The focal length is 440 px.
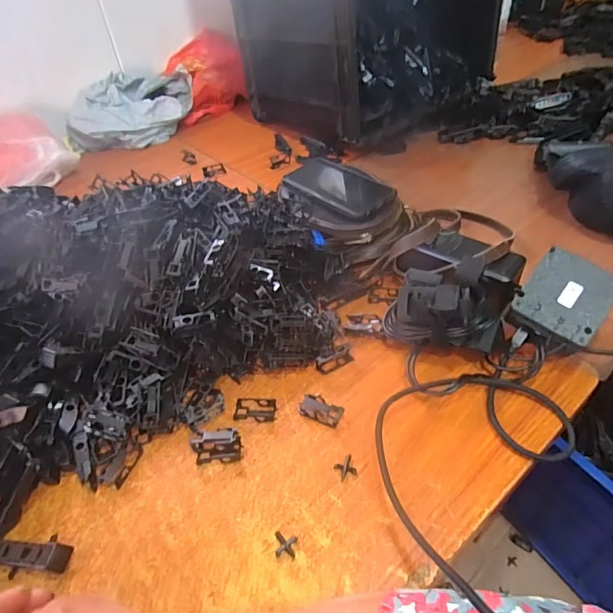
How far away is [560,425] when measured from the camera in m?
0.375

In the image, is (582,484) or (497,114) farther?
(497,114)

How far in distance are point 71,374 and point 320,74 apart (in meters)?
0.623

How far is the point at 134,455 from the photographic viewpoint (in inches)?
15.32

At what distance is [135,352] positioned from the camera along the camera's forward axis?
1.367 feet

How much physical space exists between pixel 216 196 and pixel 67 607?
39.8 cm

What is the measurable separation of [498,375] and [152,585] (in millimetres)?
337

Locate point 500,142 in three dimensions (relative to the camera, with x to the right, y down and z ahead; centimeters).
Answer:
(35.8, -30.2, 81.0)

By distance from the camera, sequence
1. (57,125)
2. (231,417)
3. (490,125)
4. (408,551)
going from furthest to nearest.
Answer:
1. (57,125)
2. (490,125)
3. (231,417)
4. (408,551)

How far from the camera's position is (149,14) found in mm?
953

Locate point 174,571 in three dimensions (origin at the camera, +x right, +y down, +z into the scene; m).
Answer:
(-0.097, 0.194, 0.321)

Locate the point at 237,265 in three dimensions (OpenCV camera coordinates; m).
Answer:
(-0.072, -0.042, 0.453)

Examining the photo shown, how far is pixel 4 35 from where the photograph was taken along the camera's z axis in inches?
31.53

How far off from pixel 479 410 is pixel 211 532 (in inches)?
9.84

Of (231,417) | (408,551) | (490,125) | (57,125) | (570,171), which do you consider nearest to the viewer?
(408,551)

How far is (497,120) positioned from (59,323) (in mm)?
798

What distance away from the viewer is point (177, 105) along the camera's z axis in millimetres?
901

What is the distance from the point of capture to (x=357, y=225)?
54.0cm

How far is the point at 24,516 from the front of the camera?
1.177 ft

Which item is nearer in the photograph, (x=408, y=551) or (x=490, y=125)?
(x=408, y=551)

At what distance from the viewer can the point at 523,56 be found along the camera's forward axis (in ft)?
4.077

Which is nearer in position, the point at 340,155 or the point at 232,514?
the point at 232,514

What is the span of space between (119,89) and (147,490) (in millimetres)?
847
